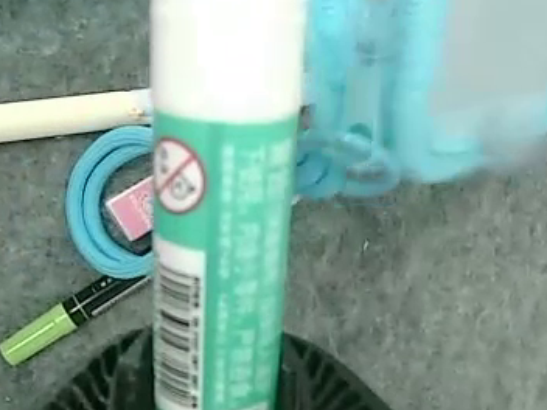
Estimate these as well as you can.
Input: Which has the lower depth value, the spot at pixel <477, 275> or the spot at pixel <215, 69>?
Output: the spot at pixel <215, 69>
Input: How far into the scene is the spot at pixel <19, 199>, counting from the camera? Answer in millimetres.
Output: ~233 mm
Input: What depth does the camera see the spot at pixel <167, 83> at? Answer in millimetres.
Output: ~99 mm
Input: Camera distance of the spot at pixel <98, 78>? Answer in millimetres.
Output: ~238 mm
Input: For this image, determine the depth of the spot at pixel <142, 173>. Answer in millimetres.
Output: ~245 mm
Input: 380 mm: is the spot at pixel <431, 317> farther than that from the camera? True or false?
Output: false
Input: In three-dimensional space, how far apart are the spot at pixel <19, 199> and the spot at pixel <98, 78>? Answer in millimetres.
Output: ~48 mm
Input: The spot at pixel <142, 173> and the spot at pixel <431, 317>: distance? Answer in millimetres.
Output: ~131 mm
